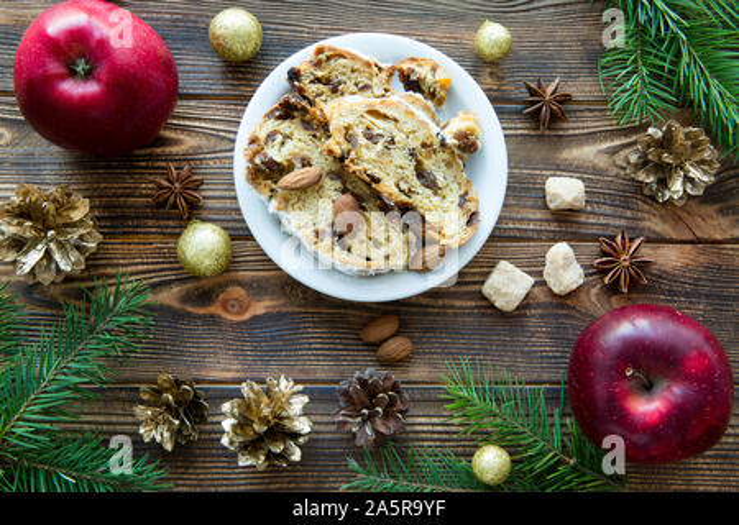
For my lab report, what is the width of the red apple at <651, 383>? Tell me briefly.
8.0 cm or so.
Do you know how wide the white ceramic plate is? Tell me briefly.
Something like 13.3 cm.
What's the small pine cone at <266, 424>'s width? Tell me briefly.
About 4.0 cm across.
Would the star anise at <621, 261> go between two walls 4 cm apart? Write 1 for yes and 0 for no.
1
